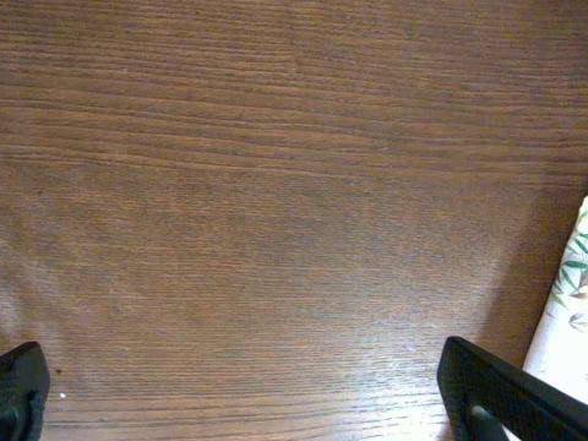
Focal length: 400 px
distance left right from fingers to the white tube in millimeters? Roughly is fine.
Answer: Centering the tool tip on the white tube calls for a sideways translation of 193 millimeters right.
The white tube: how far in front of the fingers, along the direction the hand points in millimeters? Roughly is fine.
Answer: The approach-axis offset between the TCP and the white tube is 99 millimeters.
